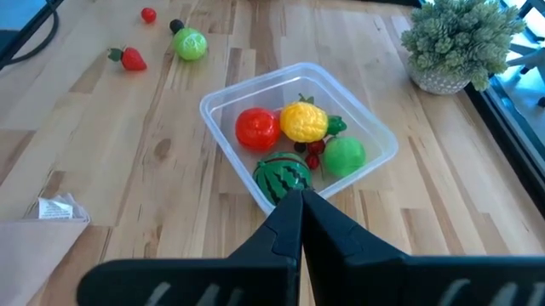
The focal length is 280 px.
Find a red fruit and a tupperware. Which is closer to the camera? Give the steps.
Red fruit: pixel (128, 55), depth ~ 42.6 cm
Tupperware: pixel (269, 90), depth ~ 37.5 cm
Compare the depths: 37.5 < 42.6
Closer: tupperware
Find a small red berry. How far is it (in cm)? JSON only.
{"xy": [317, 145], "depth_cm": 35.9}
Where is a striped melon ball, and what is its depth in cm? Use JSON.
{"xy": [283, 171], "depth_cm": 28.0}
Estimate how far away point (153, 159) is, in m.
0.349
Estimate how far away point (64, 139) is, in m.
0.352
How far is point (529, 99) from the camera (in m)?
2.581
